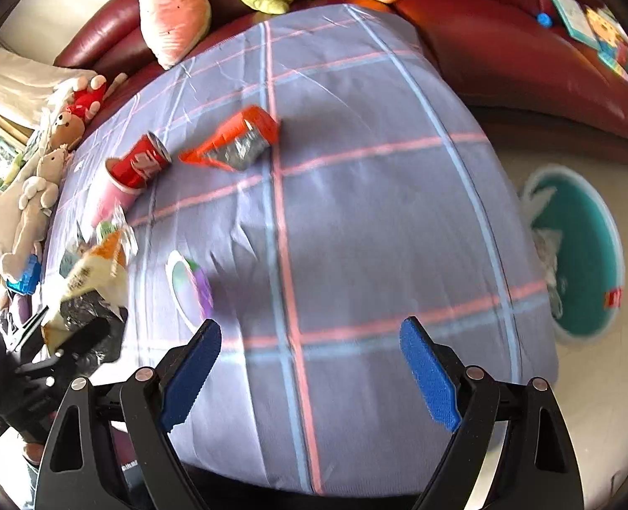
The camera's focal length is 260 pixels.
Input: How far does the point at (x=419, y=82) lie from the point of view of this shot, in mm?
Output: 222mm
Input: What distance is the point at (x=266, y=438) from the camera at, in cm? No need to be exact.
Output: 17cm
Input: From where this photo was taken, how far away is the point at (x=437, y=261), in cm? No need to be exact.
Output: 17cm
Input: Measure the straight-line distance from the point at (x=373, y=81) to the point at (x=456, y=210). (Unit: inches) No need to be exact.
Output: 7in
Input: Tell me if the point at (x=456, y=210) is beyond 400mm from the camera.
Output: no
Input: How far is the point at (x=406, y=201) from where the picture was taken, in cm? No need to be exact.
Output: 19cm
